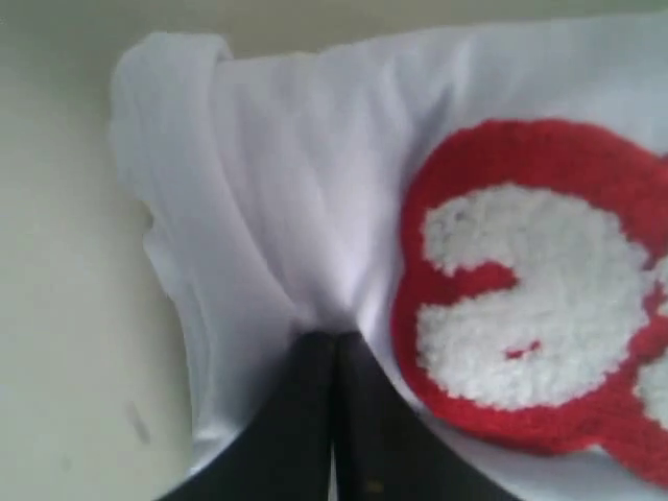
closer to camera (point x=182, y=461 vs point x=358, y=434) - point x=358, y=434
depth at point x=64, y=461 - 16.3 cm
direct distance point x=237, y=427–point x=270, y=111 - 7.5 cm
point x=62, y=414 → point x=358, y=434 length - 12.3 cm
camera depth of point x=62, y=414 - 16.0 cm
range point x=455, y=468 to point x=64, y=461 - 14.4 cm
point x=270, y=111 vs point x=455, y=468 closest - point x=455, y=468
